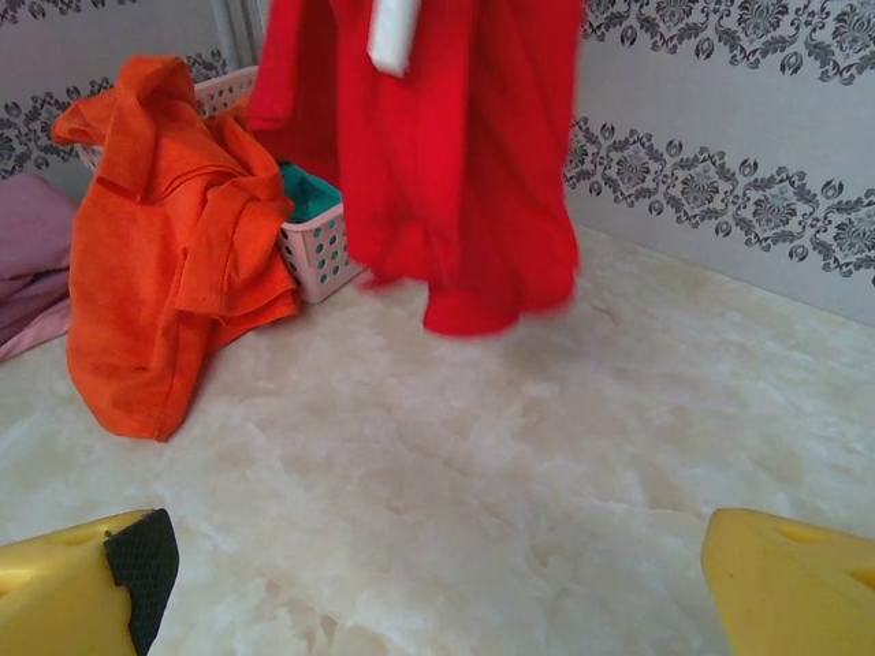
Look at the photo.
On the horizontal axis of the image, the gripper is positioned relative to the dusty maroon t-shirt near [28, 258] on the right.
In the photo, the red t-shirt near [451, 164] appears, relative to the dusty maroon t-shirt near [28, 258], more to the right.
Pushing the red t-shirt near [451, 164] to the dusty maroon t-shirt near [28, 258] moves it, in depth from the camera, farther
